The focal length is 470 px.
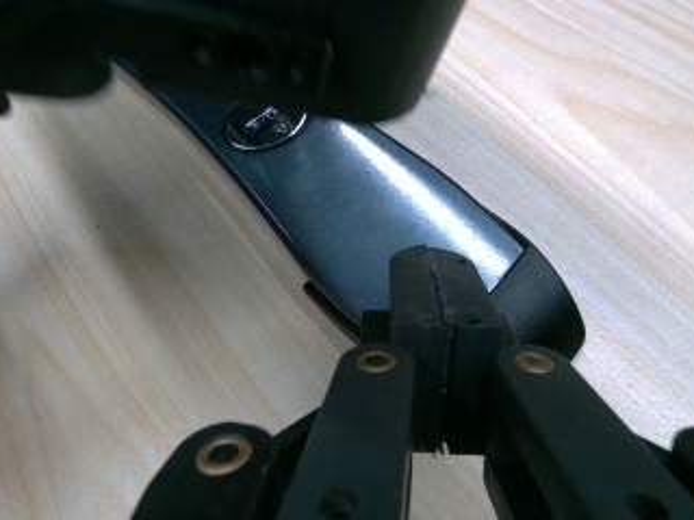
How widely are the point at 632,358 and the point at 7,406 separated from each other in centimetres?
16.4

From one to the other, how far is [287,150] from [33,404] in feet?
0.314

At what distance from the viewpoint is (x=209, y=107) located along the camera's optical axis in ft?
0.484

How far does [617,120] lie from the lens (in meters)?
0.148

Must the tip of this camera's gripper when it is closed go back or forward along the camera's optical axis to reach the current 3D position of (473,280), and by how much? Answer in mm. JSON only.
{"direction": "back", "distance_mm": 26}

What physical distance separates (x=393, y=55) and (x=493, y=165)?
0.088 meters

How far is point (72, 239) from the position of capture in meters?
0.152

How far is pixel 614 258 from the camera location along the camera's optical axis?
12.8 cm

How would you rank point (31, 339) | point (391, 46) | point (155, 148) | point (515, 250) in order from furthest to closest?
point (155, 148) > point (31, 339) > point (515, 250) > point (391, 46)

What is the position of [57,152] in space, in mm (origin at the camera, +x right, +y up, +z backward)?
(-98, 37, -168)

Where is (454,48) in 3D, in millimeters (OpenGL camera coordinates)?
(40, 78, -170)

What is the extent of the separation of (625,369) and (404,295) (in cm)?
7.3

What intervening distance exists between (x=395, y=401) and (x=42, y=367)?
0.382 feet

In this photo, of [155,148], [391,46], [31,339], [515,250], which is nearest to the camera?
[391,46]

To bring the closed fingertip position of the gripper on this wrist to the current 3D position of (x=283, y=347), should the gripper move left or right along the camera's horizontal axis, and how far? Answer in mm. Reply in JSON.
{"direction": "left", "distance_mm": 35}

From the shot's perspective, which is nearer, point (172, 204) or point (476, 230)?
point (476, 230)

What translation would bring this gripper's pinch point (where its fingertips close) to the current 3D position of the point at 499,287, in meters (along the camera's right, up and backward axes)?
(0.020, 0.000, -0.002)

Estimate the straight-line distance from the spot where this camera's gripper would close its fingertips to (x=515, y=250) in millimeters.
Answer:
27

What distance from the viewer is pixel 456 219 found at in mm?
121

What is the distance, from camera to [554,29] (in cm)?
16.9

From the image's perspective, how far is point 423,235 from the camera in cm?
12.1

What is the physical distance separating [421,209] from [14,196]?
0.438 ft

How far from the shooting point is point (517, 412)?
60 millimetres

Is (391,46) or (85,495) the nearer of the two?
(391,46)

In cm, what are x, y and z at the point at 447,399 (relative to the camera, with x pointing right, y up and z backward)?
(1.7, -2.3, -7.6)

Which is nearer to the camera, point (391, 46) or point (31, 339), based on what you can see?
point (391, 46)

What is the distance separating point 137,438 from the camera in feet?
0.404
